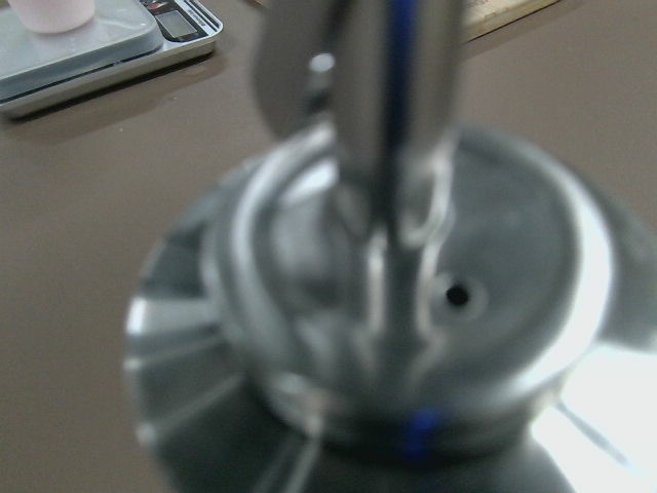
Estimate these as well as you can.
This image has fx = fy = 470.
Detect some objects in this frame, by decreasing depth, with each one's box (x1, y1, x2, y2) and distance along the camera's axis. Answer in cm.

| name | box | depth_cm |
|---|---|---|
| silver digital kitchen scale | [0, 0, 223, 117] | 37.1 |
| silver metal kettle | [125, 0, 657, 493] | 17.1 |

